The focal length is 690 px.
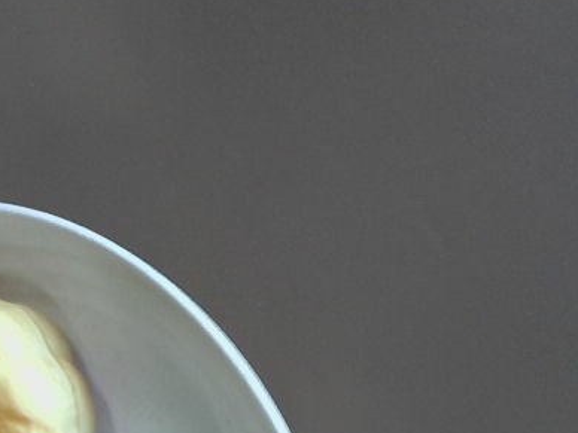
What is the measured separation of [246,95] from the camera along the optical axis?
28.6 cm

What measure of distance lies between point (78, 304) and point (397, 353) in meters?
0.127

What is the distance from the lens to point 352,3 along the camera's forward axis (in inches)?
10.67

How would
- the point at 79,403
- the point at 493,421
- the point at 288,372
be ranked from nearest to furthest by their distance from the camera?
the point at 79,403, the point at 493,421, the point at 288,372

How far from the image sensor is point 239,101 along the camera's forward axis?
287mm

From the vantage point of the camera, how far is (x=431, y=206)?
0.261 meters

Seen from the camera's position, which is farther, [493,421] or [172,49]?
[172,49]

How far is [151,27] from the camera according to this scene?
0.301m

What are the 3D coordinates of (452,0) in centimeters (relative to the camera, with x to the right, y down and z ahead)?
(6.0, -8.0, 25.9)

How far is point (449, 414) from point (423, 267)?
0.185 ft

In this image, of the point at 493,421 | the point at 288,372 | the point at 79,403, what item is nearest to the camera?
the point at 79,403

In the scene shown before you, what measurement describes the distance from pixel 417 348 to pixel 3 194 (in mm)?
205

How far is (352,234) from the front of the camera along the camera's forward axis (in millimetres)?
271

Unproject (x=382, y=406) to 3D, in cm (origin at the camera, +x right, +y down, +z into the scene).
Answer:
(3.6, 7.4, 26.7)

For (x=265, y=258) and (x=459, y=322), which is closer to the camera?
(x=459, y=322)

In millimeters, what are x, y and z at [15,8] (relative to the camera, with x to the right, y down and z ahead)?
(-129, -98, 325)

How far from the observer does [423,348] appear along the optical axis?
0.859ft

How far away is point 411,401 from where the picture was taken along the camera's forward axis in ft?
0.863

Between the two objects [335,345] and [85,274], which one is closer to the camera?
[85,274]

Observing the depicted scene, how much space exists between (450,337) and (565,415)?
0.048 m

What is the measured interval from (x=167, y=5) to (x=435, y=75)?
120mm

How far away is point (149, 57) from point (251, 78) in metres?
0.049

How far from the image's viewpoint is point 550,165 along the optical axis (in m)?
0.247
